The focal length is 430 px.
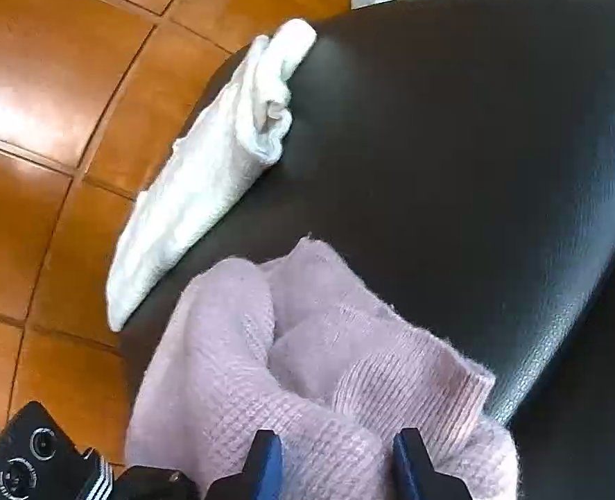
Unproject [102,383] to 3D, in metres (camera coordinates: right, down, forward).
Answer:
(-0.553, 0.329, 1.002)

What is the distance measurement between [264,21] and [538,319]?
1005 mm

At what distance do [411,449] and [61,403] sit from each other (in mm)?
1146

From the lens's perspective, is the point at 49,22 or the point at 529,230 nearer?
the point at 529,230

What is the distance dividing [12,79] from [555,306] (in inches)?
38.86

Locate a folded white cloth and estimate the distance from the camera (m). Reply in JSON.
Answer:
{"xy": [215, 148], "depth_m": 0.369}

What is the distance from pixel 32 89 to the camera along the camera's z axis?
721 mm

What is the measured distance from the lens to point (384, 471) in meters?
0.102

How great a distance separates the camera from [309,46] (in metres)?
0.397

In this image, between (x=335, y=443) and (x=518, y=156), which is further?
(x=518, y=156)

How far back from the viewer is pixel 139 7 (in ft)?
2.553

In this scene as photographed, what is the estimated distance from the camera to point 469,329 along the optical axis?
0.145 metres

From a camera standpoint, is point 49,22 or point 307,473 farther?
point 49,22

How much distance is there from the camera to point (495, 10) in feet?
0.658

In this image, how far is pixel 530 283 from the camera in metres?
0.133

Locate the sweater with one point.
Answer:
(340, 370)

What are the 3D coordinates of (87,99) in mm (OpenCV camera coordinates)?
(-468, -343, 792)

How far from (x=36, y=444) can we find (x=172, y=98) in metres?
0.850

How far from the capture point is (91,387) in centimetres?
98.9
